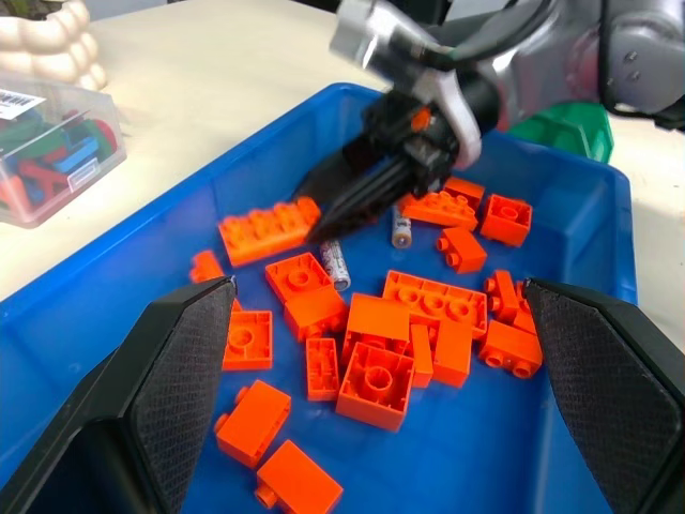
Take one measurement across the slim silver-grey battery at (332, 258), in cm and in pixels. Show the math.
Actual span ~ 3.2 cm
Endpoints: (327, 241), (342, 289)
Apparent span = sqrt((342 - 327)**2 + (289 - 241)**2) = 50 px
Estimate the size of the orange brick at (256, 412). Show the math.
Actual span ~ 3.2 cm
Endpoints: (229, 454), (272, 388)
Apparent span = sqrt((272 - 229)**2 + (454 - 388)**2) = 79 px
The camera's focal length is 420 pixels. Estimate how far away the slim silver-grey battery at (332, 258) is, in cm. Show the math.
Distance from the camera = focal length * actual span / apparent span = 420 * 3.2 / 50 = 26.9 cm
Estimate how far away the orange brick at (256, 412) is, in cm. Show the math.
Distance from the camera = focal length * actual span / apparent span = 420 * 3.2 / 79 = 17.0 cm
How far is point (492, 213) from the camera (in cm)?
31.5
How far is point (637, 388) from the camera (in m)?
0.063
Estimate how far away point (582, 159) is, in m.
0.304
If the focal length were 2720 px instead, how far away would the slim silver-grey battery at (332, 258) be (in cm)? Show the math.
Distance from the camera = focal length * actual span / apparent span = 2720 * 3.2 / 50 = 174.1 cm
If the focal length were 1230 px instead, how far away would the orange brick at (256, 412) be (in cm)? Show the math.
Distance from the camera = focal length * actual span / apparent span = 1230 * 3.2 / 79 = 49.8 cm
